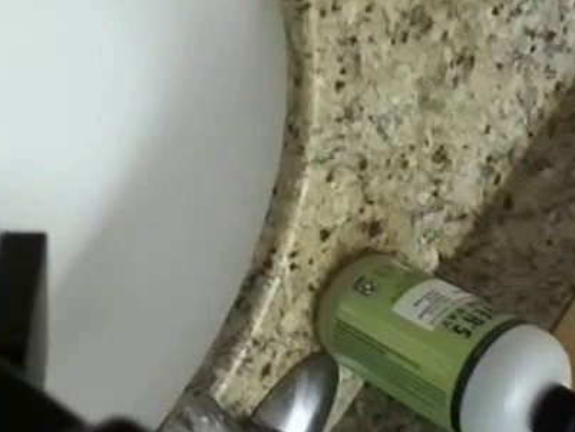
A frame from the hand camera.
the depth at the pump bottle @ <413, 349>, in centimeters? No need to be exact.
56

the point at <29, 58> or the point at <244, 231> nearer to camera
point at <29, 58>

The point at <488, 287> nearer to the lens than the point at <253, 30>?
No

